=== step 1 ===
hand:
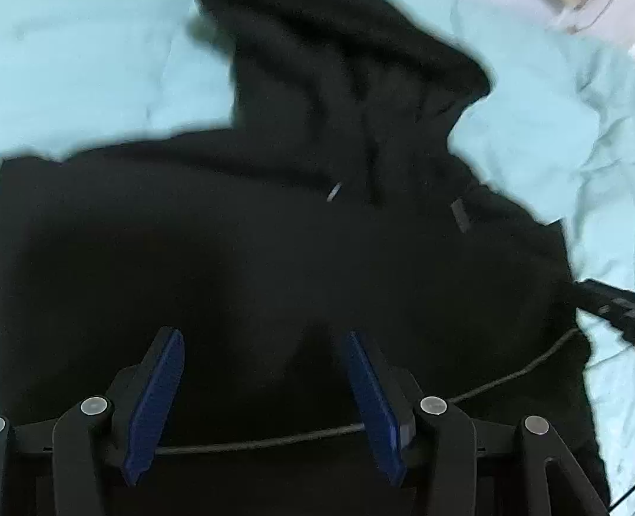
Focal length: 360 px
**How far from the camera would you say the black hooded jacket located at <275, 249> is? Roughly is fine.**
It's 186 mm away.

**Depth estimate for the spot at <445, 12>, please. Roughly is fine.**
449 mm.

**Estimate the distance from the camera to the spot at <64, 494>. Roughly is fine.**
Close to 44 mm.

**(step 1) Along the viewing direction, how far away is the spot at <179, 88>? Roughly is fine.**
Its depth is about 253 mm.

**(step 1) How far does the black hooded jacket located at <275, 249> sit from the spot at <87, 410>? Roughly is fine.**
Somewhere around 129 mm.

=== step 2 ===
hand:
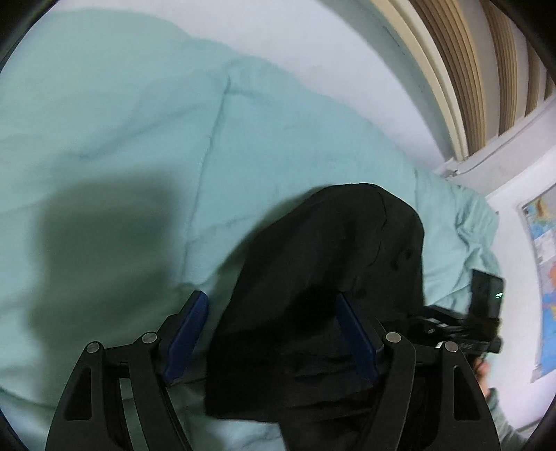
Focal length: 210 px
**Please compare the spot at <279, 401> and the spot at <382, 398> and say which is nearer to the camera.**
Closer: the spot at <382, 398>

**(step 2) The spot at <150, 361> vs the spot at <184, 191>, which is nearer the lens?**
The spot at <150, 361> is closer.

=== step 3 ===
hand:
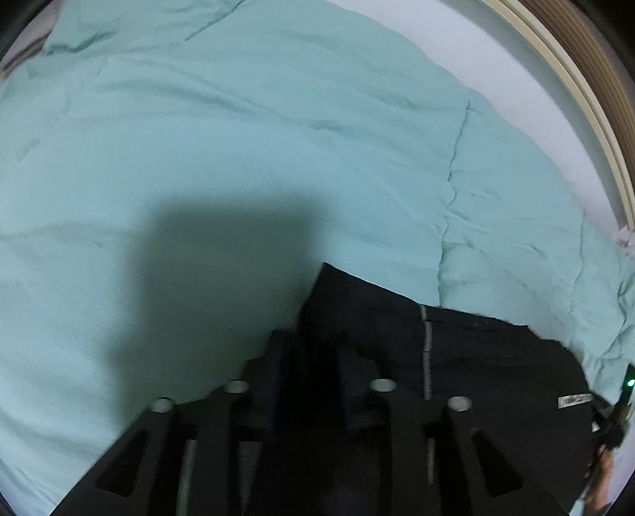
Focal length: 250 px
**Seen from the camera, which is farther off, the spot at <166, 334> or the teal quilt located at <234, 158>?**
The teal quilt located at <234, 158> is deeper.

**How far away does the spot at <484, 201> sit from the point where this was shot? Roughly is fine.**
The depth is 224 mm.

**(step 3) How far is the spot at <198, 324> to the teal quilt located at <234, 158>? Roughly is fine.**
Best guess: 95 mm.

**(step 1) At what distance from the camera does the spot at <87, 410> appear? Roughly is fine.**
Maybe 68 mm.

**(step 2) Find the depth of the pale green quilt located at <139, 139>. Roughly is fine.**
I'd say 96 mm.

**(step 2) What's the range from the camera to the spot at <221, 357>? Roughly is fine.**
Close to 102 mm.

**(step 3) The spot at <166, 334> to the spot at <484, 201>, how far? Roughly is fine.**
My estimate is 299 mm.

